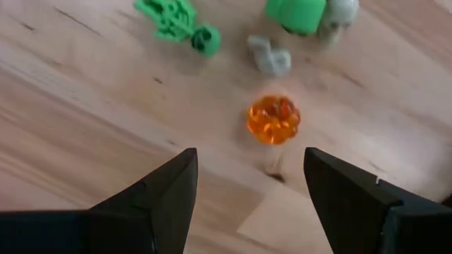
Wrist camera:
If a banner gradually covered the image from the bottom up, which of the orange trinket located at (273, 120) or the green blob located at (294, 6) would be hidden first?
the orange trinket
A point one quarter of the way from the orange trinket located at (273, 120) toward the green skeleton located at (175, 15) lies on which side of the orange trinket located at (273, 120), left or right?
left
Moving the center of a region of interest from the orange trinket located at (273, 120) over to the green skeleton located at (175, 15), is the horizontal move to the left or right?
left
